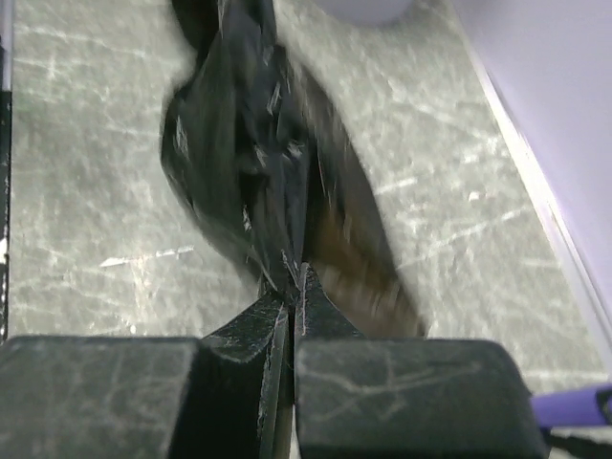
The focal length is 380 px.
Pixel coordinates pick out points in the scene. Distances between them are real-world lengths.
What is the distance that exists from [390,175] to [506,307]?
237mm

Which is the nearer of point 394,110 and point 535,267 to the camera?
point 535,267

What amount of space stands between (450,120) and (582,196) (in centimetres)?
21.9

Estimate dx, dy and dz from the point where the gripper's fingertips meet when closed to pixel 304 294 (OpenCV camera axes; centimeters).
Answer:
(0.3, 0.1, -3.8)

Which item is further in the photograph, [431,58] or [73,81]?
[431,58]

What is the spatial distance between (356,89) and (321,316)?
1.812ft

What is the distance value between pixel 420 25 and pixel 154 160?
0.498 m

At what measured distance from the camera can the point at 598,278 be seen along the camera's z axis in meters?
0.533

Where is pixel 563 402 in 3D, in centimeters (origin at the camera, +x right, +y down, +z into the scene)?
(23.2, 16.2, 34.5)

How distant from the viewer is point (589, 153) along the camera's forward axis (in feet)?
1.672

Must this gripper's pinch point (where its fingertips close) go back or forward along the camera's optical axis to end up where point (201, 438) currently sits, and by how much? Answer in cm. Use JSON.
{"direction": "back", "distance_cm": 11.2}

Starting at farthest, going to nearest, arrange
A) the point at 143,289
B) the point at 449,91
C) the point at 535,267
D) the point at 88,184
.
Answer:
1. the point at 449,91
2. the point at 535,267
3. the point at 88,184
4. the point at 143,289

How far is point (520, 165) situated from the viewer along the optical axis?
577 mm

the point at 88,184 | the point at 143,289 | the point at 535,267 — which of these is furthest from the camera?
the point at 535,267

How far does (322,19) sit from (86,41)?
0.370 metres

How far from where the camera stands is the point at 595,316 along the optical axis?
0.513m

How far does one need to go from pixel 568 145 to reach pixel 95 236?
0.660m

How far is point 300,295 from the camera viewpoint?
0.364 ft

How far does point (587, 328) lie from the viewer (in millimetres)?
502

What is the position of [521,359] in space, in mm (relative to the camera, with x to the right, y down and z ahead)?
(267, 169, 478)

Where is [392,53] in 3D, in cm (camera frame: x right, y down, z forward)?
(13.2, -28.9, 62.0)

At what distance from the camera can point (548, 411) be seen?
360 millimetres

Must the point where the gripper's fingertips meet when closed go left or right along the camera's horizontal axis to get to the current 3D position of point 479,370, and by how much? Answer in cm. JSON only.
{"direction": "right", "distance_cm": 2.0}

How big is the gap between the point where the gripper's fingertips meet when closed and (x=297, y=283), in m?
0.027

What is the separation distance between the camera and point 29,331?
1.391 feet

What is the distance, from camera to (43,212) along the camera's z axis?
470 mm
